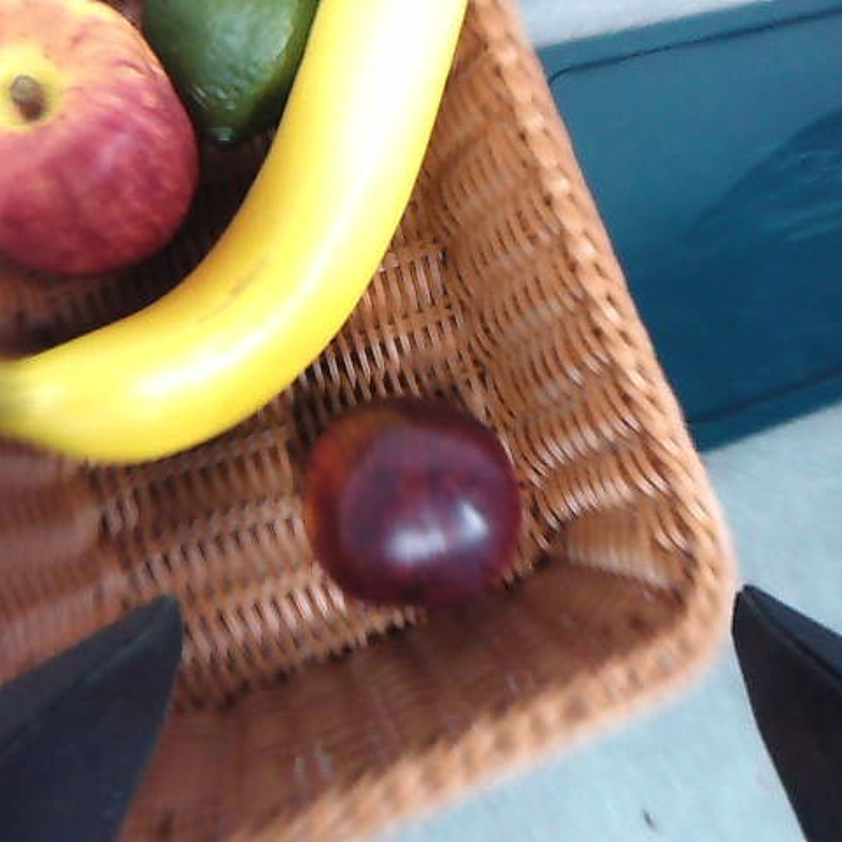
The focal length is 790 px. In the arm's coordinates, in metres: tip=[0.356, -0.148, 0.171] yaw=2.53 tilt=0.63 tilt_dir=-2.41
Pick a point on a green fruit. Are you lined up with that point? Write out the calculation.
Green fruit: at (235, 55)
Spot straight below the gripper: (410, 618)
Offset right in the image ≈ -0.053 m
Offset up in the image ≈ 0.159 m
Image right, in the arm's axes = (cos(yaw), sin(yaw)) = (cos(2.53), sin(2.53)) = (-0.819, 0.574)
Image up, in the arm's axes = (-sin(yaw), cos(yaw)) = (-0.574, -0.819)
Move = offset right · image right + offset up · image up = -0.053 · (-0.819, 0.574) + 0.159 · (-0.574, -0.819) = (-0.048, -0.161) m
New position = tip + move = (0.356, -0.148) + (-0.048, -0.161) = (0.308, -0.309) m
Distance to move = √((-0.048)² + (-0.161)²) = 0.168 m
Lined up (within 0.02 m)? 0.168 ≥ 0.02, so no
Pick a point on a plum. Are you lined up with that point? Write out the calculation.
Plum: at (409, 502)
Spot straight below the gripper: (410, 618)
Offset right in the image ≈ -0.001 m
Offset up in the image ≈ 0.028 m
Image right, in the arm's axes = (cos(yaw), sin(yaw)) = (cos(2.53), sin(2.53)) = (-0.819, 0.574)
Image up, in the arm's axes = (-sin(yaw), cos(yaw)) = (-0.574, -0.819)
Move = offset right · image right + offset up · image up = -0.001 · (-0.819, 0.574) + 0.028 · (-0.574, -0.819) = (-0.015, -0.024) m
New position = tip + move = (0.356, -0.148) + (-0.015, -0.024) = (0.341, -0.172) m
Distance to move = √((-0.015)² + (-0.024)²) = 0.028 m
Lined up (within 0.02 m)? 0.028 ≥ 0.02, so no
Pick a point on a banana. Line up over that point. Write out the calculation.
Banana: at (235, 300)
Spot straight below the gripper: (410, 618)
Offset right in the image ≈ -0.049 m
Offset up in the image ≈ 0.085 m
Image right, in the arm's axes = (cos(yaw), sin(yaw)) = (cos(2.53), sin(2.53)) = (-0.819, 0.574)
Image up, in the arm's axes = (-sin(yaw), cos(yaw)) = (-0.574, -0.819)
Move = offset right · image right + offset up · image up = -0.049 · (-0.819, 0.574) + 0.085 · (-0.574, -0.819) = (-0.009, -0.098) m
New position = tip + move = (0.356, -0.148) + (-0.009, -0.098) = (0.347, -0.246) m
Distance to move = √((-0.009)² + (-0.098)²) = 0.098 m
Already lined up (within 0.02 m)? 0.098 ≥ 0.02, so no
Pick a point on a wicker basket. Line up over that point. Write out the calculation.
Wicker basket: at (623, 421)
Spot straight below the gripper: (410, 618)
Offset right in the image ≈ 0.061 m
Offset up in the image ≈ 0.055 m
Image right, in the arm's axes = (cos(yaw), sin(yaw)) = (cos(2.53), sin(2.53)) = (-0.819, 0.574)
Image up, in the arm's axes = (-sin(yaw), cos(yaw)) = (-0.574, -0.819)
Move = offset right · image right + offset up · image up = 0.061 · (-0.819, 0.574) + 0.055 · (-0.574, -0.819) = (-0.082, -0.010) m
New position = tip + move = (0.356, -0.148) + (-0.082, -0.010) = (0.274, -0.158) m
Distance to move = √((-0.082)² + (-0.010)²) = 0.083 m
Already lined up (within 0.02 m)? 0.083 ≥ 0.02, so no
